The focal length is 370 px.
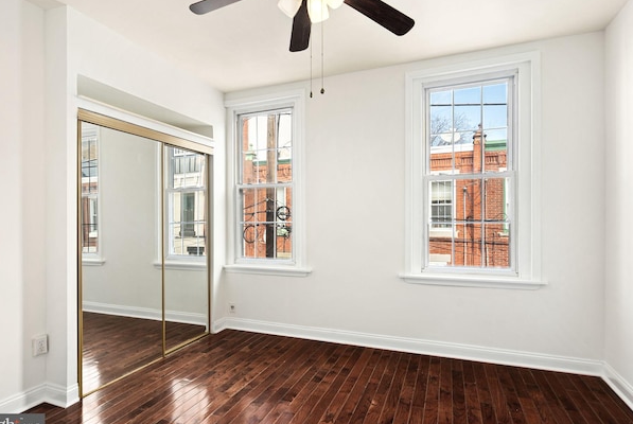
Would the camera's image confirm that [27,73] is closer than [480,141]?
Yes

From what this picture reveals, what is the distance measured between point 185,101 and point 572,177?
140 inches

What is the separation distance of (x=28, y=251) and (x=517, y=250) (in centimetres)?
381

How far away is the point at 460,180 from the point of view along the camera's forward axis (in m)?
3.49

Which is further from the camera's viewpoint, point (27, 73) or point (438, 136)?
point (438, 136)

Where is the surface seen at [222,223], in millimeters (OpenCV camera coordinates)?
(-1092, 128, 4276)

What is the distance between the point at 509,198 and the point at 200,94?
126 inches

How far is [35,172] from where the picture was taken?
8.37 feet

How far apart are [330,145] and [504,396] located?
264 cm

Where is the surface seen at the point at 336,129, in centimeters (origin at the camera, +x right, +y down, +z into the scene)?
(21, -85, 386)

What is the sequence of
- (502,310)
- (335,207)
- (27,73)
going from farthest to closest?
(335,207) > (502,310) > (27,73)

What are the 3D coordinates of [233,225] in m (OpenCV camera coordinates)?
(-0.98, 0.16, 4.37)

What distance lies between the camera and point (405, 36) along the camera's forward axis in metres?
3.05

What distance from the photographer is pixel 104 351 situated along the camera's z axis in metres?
2.88

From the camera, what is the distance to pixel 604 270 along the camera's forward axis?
118 inches

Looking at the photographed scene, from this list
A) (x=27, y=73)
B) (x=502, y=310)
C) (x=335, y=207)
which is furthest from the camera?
(x=335, y=207)

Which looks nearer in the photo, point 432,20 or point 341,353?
point 432,20

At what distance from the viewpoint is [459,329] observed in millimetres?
3400

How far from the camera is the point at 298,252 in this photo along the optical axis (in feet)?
13.2

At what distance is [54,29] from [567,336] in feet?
14.9

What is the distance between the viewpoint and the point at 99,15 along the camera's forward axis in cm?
267

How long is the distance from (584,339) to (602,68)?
7.17 ft

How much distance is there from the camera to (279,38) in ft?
10.1
